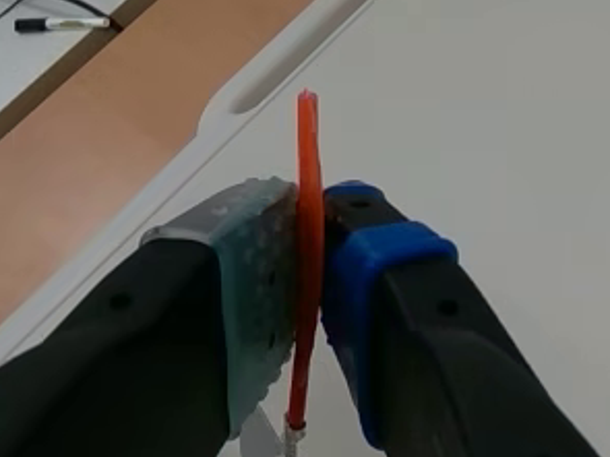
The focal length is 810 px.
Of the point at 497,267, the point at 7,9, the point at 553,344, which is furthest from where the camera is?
the point at 7,9

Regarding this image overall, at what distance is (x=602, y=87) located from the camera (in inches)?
11.85

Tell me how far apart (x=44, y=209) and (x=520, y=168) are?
56.2cm

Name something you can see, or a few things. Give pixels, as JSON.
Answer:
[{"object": "thin orange handle", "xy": [311, 168]}]

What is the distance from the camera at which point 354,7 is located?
0.402 m

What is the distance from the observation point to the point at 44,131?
828 mm

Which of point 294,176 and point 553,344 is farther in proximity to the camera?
point 294,176

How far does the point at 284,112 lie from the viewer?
0.363m

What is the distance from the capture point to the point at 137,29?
0.860m

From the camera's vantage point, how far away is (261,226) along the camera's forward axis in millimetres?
112

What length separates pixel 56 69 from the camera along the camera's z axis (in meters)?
0.871

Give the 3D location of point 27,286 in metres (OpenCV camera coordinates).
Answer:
(-0.234, 0.049, 0.717)

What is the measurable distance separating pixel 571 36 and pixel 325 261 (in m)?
0.243

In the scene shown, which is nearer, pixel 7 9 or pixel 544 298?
pixel 544 298

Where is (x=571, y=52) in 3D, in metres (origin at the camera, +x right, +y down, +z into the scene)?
(0.108, -0.071, 0.316)

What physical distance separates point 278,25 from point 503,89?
48.0cm

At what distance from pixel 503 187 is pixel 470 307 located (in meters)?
0.214

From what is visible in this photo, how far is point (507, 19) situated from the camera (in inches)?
13.42
